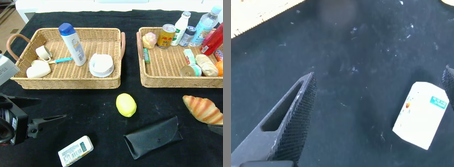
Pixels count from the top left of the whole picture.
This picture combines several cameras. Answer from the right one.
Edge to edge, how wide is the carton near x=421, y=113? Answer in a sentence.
Width-wise, the carton near x=421, y=113 comes in at 2.0 in.
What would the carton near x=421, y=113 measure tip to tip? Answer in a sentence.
The true length of the carton near x=421, y=113, not its pixel size, is 3.1 in.
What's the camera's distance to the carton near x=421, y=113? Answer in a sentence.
The carton near x=421, y=113 has a depth from the camera of 8.5 in.
